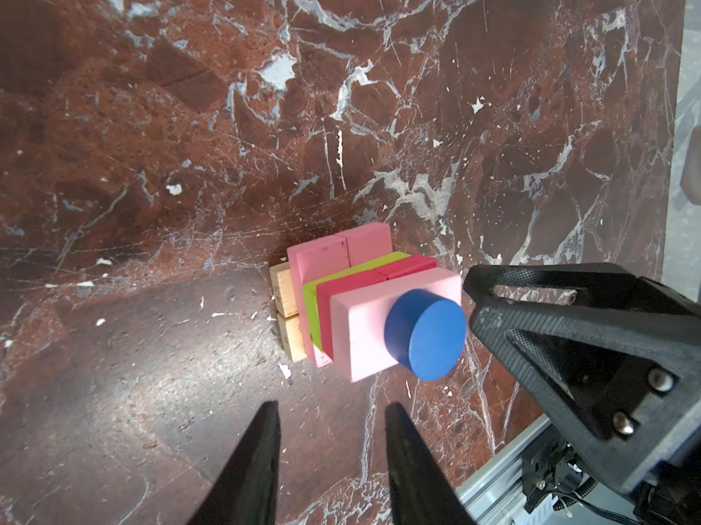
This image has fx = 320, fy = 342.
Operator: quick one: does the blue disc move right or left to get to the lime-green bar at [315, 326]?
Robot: left
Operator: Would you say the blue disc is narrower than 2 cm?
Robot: no
